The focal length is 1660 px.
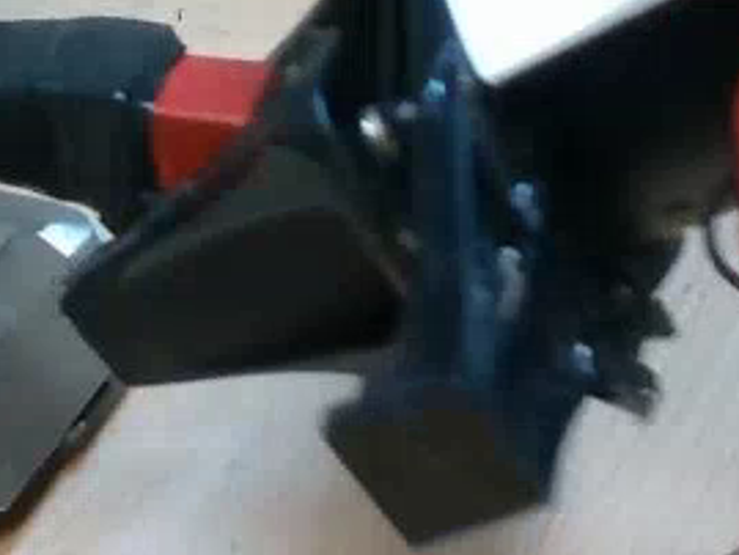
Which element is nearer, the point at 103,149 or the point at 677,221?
the point at 677,221

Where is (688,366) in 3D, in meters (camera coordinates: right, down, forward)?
(0.086, 0.024, 0.453)

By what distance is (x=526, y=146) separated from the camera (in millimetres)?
225

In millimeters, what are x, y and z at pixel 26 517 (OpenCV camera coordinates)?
(-85, 59, 414)

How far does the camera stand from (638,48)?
8.56 inches

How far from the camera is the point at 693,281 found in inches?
19.00

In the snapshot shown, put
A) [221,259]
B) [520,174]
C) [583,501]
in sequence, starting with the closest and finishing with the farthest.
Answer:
[520,174] < [221,259] < [583,501]

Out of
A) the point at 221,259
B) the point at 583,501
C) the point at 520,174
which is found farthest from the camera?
the point at 583,501

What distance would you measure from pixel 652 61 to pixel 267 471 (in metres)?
0.228

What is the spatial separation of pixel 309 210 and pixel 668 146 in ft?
0.170

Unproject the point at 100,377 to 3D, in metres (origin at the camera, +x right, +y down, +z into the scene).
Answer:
(-0.069, 0.026, 0.425)

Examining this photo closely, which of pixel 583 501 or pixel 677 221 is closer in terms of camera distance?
pixel 677 221

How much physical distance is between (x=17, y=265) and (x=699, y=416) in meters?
0.179

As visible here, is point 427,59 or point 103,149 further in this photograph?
point 103,149

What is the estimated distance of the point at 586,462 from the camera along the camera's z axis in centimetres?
42.4

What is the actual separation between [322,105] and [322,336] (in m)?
0.041

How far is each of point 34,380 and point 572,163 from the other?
204 mm

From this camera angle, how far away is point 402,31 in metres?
0.235

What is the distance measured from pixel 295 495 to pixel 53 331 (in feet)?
0.239

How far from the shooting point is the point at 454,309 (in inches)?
7.86

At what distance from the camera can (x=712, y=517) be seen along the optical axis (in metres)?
0.408

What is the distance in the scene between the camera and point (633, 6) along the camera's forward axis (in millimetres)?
213

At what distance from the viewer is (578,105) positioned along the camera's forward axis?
224mm
